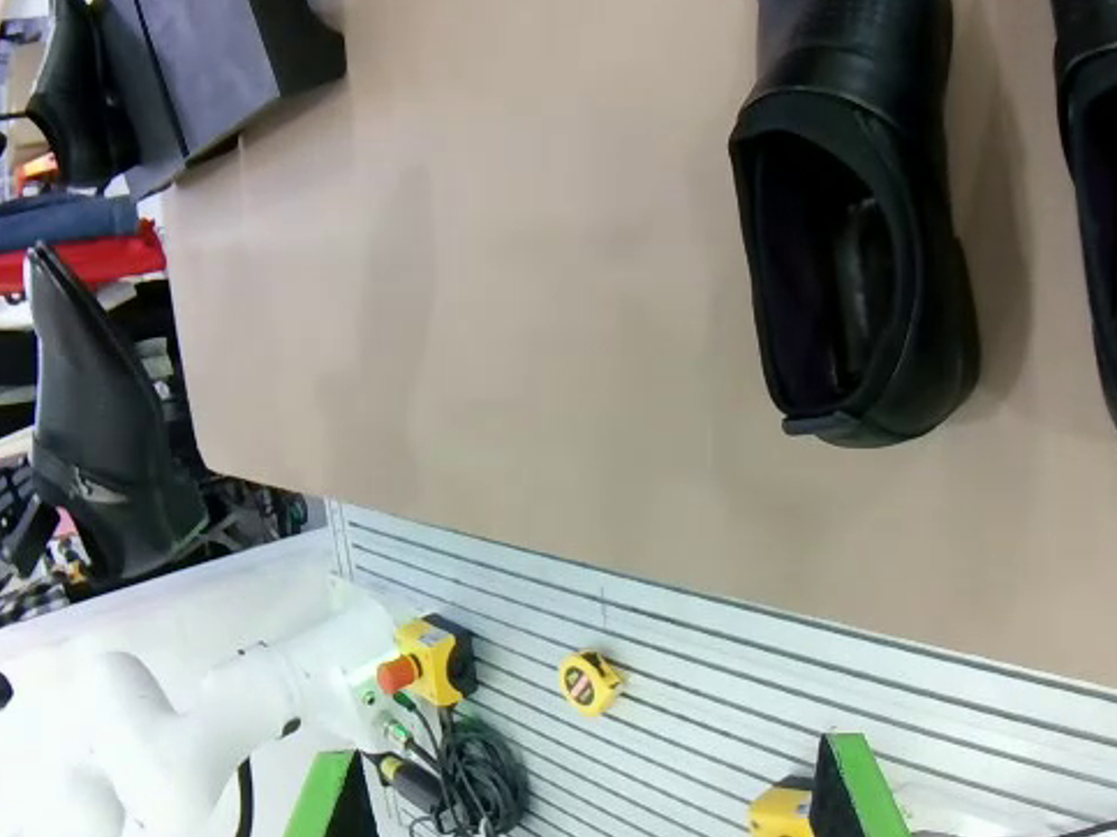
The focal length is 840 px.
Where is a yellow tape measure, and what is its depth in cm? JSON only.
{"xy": [586, 676], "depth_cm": 75.9}
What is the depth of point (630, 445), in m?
0.481
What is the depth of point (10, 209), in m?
1.435
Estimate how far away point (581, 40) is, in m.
0.416
